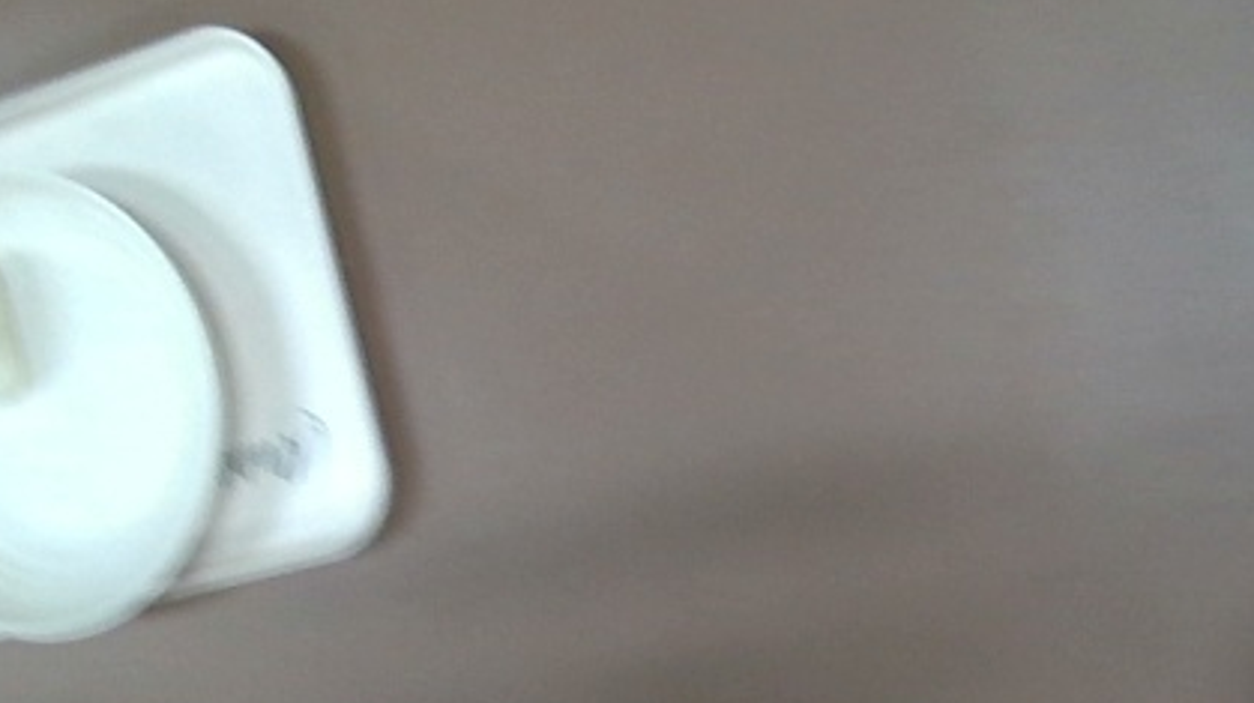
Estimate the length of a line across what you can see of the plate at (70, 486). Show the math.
Physical size ≈ 20.5 cm
Edges: (31, 175), (31, 638)
Size in pixels = 638 - 175 = 463 px
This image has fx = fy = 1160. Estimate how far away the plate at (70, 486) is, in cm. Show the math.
Distance = focal length * physical size / size in pixels = 1160 * 20.5 / 463 = 51.4 cm
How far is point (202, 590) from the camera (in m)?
0.51
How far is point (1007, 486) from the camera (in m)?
0.42
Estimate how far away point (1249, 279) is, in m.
0.40
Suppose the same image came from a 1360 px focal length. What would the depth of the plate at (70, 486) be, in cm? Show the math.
Distance = focal length * physical size / size in pixels = 1360 * 20.5 / 463 = 60.2 cm
